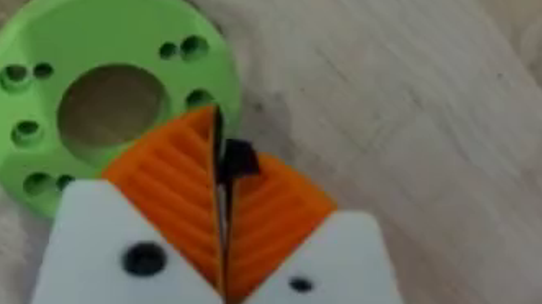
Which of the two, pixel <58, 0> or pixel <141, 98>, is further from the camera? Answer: Pixel <141, 98>.
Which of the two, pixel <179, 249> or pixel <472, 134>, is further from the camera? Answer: Pixel <472, 134>.
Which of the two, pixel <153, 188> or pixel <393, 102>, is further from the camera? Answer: Pixel <393, 102>.
